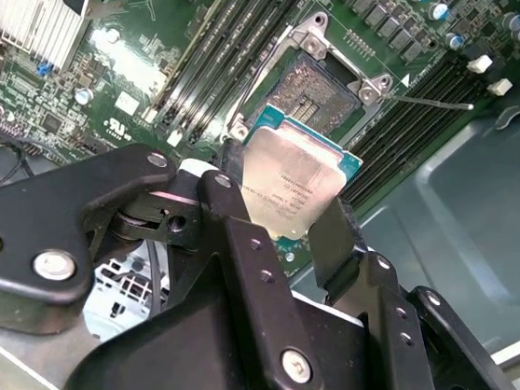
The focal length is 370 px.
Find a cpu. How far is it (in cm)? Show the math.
Location: (291, 183)
Edges: (244, 152), (327, 205)
Apparent size = √((327 − 244)² + (205 − 152)²) = 98 px
Actual size ≈ 4.1 cm
Depth = focal length × actual size ÷ apparent size = 370 × 4.1 ÷ 98 = 15.5 cm
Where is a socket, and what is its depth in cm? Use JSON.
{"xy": [317, 93], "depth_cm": 23.5}
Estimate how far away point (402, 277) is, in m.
0.220
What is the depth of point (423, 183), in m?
0.254
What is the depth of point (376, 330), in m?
0.086
